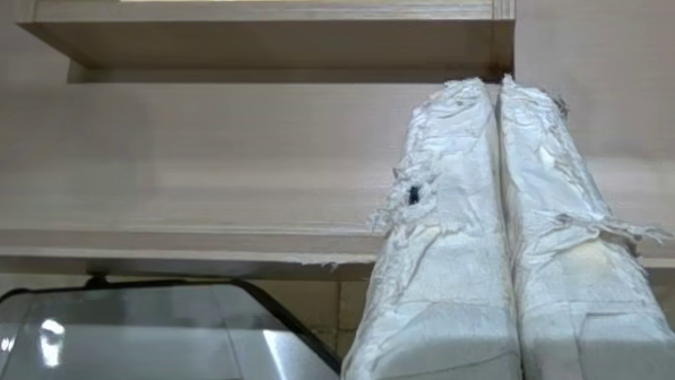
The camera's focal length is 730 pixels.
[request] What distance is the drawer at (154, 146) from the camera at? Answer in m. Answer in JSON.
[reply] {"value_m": 0.733}
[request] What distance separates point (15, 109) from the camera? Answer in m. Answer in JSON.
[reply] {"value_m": 0.765}
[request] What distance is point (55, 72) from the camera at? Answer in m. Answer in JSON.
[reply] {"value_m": 0.764}
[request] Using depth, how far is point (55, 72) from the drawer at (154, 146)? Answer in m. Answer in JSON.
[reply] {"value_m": 0.133}
